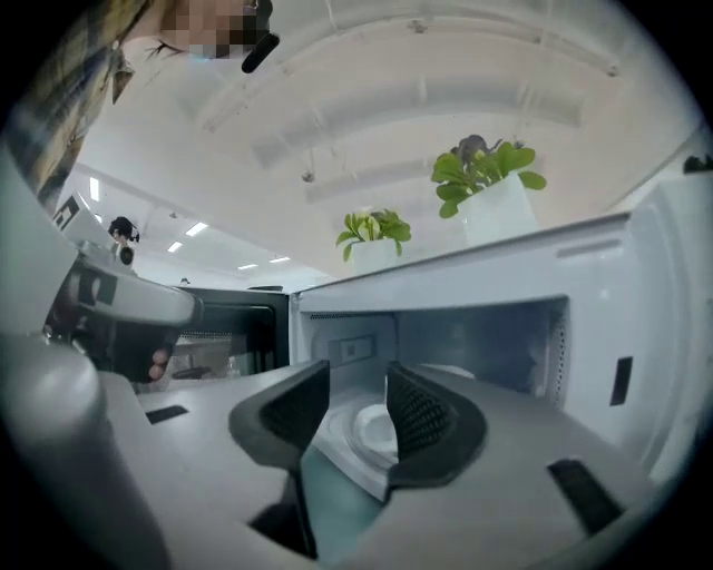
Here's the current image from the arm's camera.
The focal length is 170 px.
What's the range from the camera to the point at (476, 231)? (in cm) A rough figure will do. 13 cm
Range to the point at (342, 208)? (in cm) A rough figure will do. 394 cm
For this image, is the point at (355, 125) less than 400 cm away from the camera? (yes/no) Yes
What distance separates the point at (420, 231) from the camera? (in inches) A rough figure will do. 188 in
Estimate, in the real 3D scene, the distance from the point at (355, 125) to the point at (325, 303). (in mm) 2942 mm
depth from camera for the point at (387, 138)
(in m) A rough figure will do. 2.22 m
